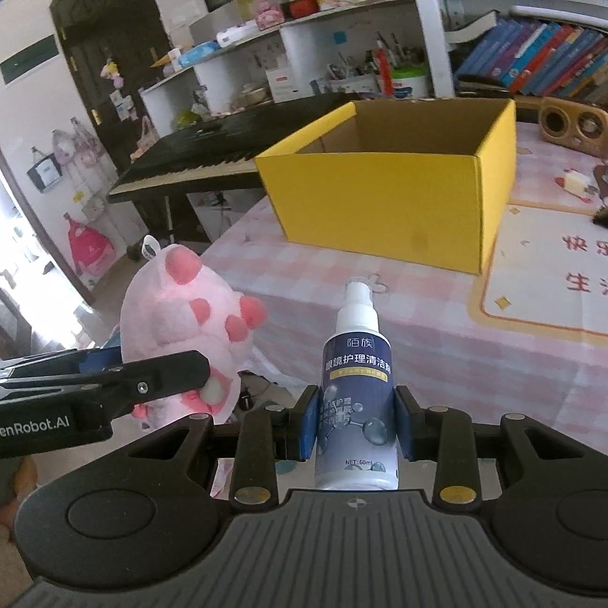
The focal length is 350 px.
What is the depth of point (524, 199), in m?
0.385
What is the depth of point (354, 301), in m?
0.169
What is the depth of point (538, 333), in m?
0.252
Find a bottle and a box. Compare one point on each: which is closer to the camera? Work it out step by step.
Bottle: at (358, 388), depth ≈ 12.5 cm
Box: at (400, 172), depth ≈ 27.0 cm
Compare the depths: 12.5 < 27.0
Answer: bottle
